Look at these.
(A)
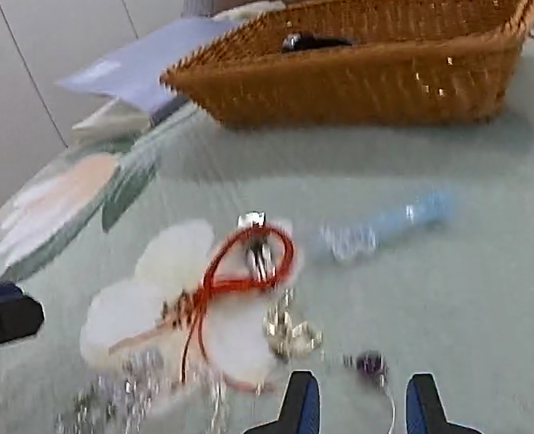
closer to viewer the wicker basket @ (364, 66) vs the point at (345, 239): point at (345, 239)
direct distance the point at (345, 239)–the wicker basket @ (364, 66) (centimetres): 12
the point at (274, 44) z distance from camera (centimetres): 48
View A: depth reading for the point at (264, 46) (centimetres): 48
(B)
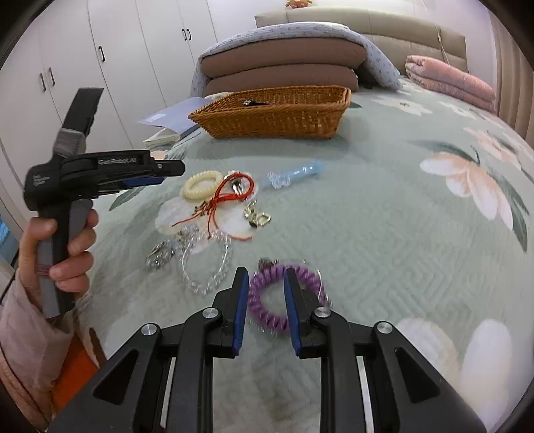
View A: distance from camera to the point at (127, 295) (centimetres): 27
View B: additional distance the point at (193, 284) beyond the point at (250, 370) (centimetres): 5
